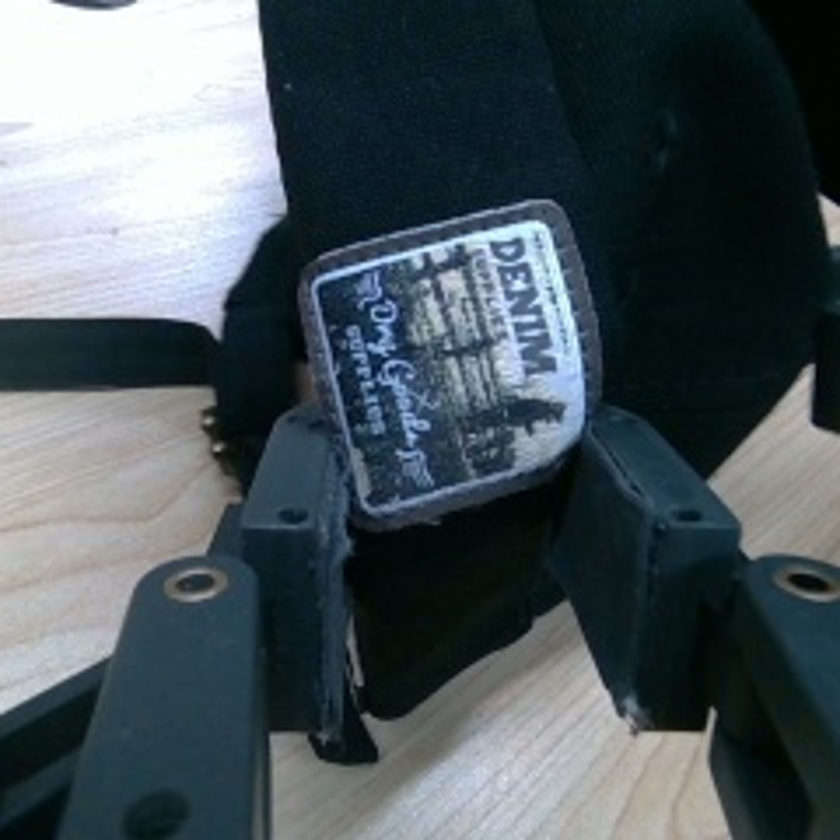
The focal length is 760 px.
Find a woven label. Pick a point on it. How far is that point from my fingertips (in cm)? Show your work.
Where the fingertips would meet: pixel (443, 463), depth ≈ 11.2 cm
Woven label: pixel (449, 320), depth ≈ 8.2 cm
Ahead = object depth − fingertip depth = 8.2 − 11.2 = -3.0 cm
Right of the fingertips ≈ -0.2 cm
Down from the fingertips ≈ -1.7 cm
Total distance = √(ahead² + right² + down²) = √((-3.0)² + (-0.2)² + (-1.7)²) = 3.5 cm
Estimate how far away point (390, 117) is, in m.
0.09
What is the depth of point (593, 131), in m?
0.09
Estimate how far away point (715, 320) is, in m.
0.13
